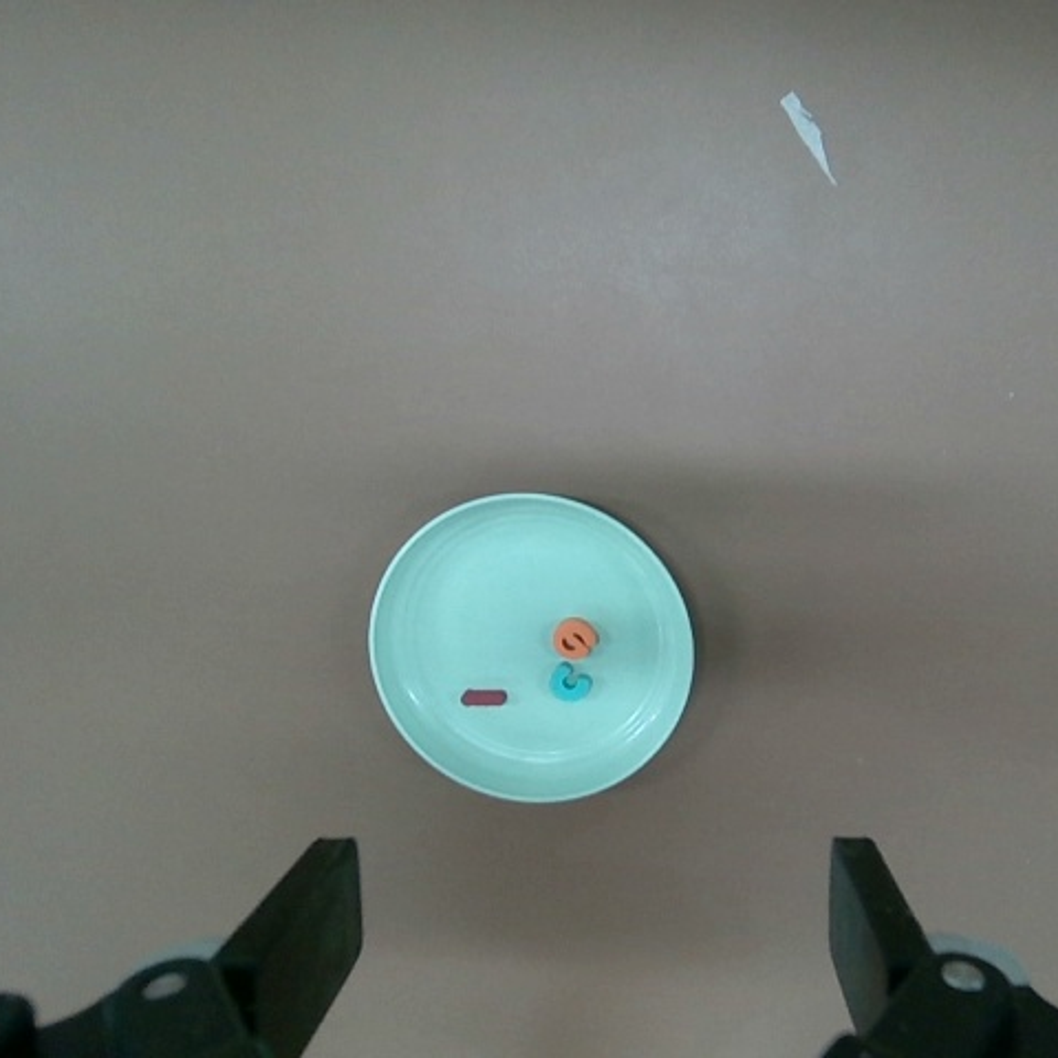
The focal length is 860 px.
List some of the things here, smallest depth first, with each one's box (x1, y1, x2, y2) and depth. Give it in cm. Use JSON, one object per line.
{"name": "white paper scrap", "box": [780, 93, 838, 185], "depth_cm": 46.9}
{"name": "turquoise plate", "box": [370, 494, 694, 802], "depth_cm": 53.3}

